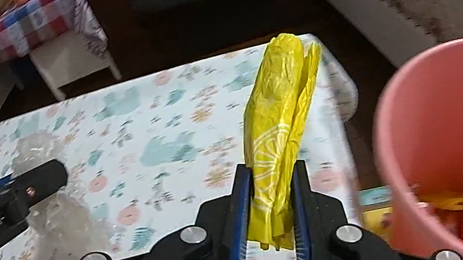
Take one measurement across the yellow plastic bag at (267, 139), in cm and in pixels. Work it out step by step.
Physical span ≈ 2.2 cm
Endpoints: (244, 136), (299, 144)
Span in pixels = √((299 − 244)² + (144 − 136)²) = 56 px
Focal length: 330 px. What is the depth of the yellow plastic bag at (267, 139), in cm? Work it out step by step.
Depth = focal length × physical span ÷ span in pixels = 330 × 2.2 ÷ 56 = 13.0 cm
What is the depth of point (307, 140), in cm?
26.3
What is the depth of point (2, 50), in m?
1.127
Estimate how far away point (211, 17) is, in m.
1.272
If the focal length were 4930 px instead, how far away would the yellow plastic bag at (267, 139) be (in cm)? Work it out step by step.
Depth = focal length × physical span ÷ span in pixels = 4930 × 2.2 ÷ 56 = 193.7 cm
